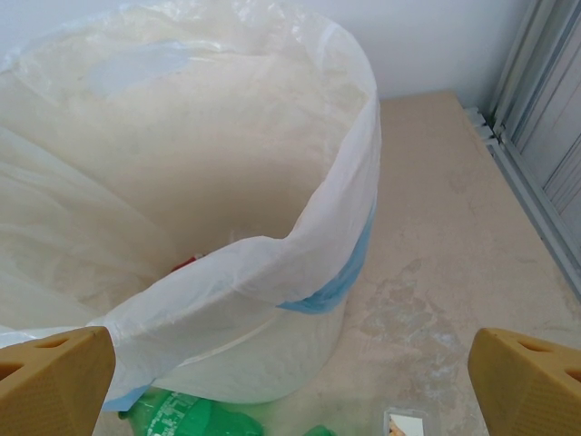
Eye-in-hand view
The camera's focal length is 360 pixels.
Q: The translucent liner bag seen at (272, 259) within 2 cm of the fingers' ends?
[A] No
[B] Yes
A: A
